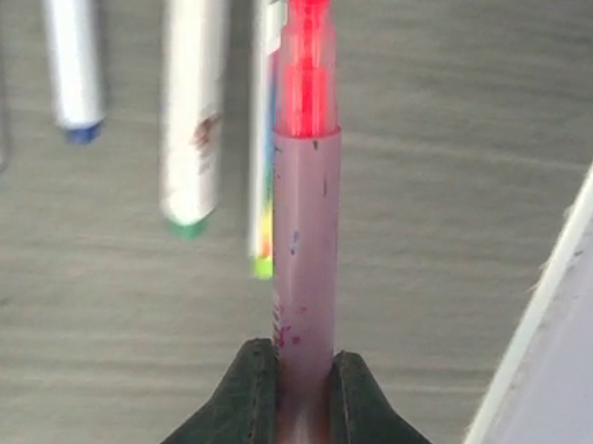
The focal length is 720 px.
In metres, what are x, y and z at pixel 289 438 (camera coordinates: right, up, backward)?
(-0.001, -0.038, -0.124)

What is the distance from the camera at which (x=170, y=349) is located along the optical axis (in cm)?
22.1

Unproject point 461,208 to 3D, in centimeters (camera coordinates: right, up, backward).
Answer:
(4.8, 0.4, -20.8)

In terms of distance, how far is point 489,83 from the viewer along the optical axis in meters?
0.19

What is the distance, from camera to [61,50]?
0.16 meters

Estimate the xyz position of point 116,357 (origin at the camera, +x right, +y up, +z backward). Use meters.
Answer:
(-0.056, -0.042, -0.221)

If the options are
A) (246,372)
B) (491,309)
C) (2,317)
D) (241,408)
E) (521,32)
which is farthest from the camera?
(491,309)

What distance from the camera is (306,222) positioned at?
0.373 ft

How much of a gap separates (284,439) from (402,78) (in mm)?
101

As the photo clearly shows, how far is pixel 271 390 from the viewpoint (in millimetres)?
115

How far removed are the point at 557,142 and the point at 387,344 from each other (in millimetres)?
83

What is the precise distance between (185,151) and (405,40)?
0.198 ft

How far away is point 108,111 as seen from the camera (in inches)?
7.02

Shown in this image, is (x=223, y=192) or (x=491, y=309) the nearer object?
(x=223, y=192)

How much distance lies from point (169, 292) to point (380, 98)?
0.270ft

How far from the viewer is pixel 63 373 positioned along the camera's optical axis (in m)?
0.22

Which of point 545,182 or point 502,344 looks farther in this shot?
point 502,344

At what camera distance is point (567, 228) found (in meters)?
0.22

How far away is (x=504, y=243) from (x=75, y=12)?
136 millimetres

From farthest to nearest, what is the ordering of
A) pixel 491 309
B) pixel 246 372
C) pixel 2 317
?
pixel 491 309
pixel 2 317
pixel 246 372

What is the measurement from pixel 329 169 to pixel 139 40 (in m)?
0.08

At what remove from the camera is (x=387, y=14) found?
0.574ft

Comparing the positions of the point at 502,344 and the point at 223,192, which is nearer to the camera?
the point at 223,192
